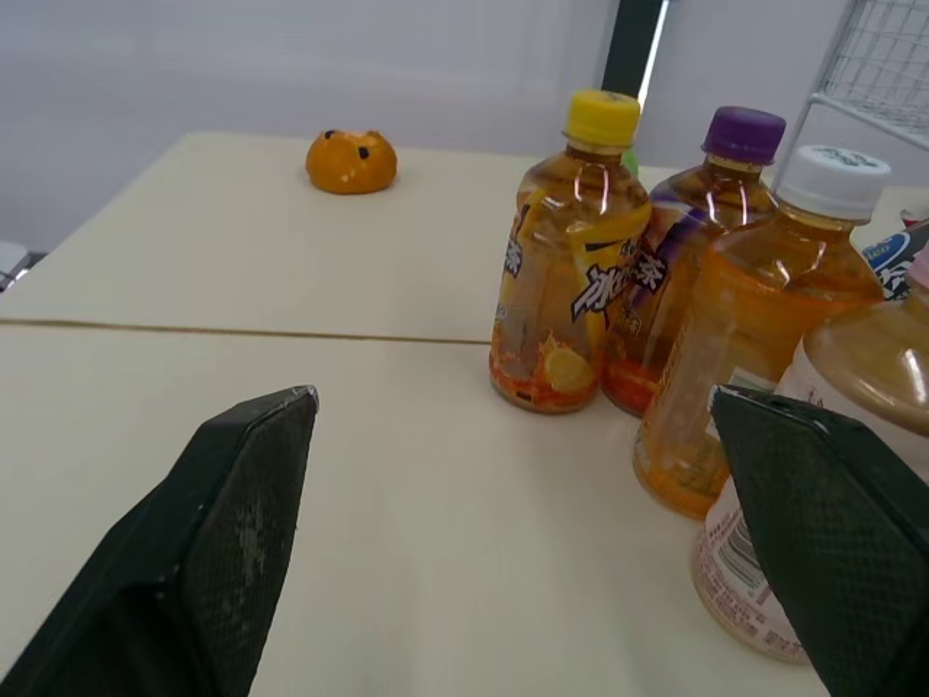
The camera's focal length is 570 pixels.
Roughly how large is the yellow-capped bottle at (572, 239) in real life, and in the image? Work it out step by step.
Real span ≈ 15.0 cm
Edges: (522, 405), (617, 95)
Span in pixels = √((617 - 522)² + (405 - 95)²) = 324 px
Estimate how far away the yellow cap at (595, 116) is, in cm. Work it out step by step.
Real span ≈ 2.8 cm
Edges: (569, 111), (636, 124)
Span in pixels = √((636 - 569)² + (124 - 111)²) = 68 px
Depth = focal length × real span / span in pixels = 570 × 2.8 / 68 = 23.5 cm
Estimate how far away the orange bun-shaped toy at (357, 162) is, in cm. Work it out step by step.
Real span ≈ 8.2 cm
Edges: (307, 162), (397, 162)
Span in pixels = 397 - 307 = 90 px
Depth = focal length × real span / span in pixels = 570 × 8.2 / 90 = 51.9 cm
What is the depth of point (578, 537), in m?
0.24
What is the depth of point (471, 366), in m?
0.33
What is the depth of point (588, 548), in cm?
23.7
